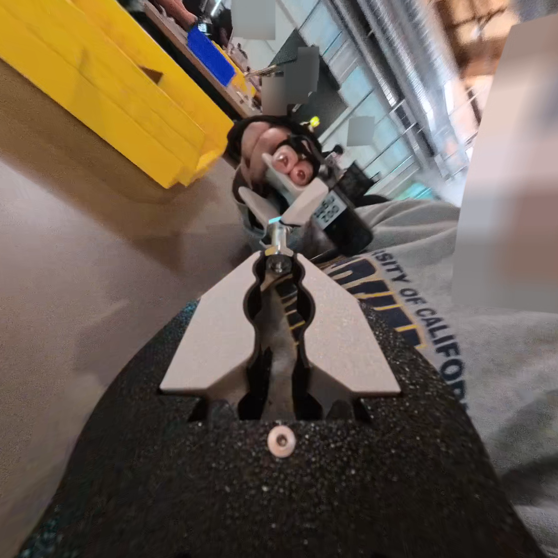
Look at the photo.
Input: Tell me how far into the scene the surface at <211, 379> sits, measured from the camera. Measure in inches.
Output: It's roughly 2.6 inches from the lens.
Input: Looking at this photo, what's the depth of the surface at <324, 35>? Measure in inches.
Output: Roughly 191.7 inches from the viewpoint.
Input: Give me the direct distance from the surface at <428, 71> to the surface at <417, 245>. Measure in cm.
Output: My estimate is 530.2 centimetres.
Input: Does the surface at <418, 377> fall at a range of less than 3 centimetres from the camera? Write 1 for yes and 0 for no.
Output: 0
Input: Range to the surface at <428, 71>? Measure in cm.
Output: It's roughly 379.3 centimetres from the lens.
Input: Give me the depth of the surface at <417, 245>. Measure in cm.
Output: The surface at <417, 245> sits about 31.7 centimetres away.
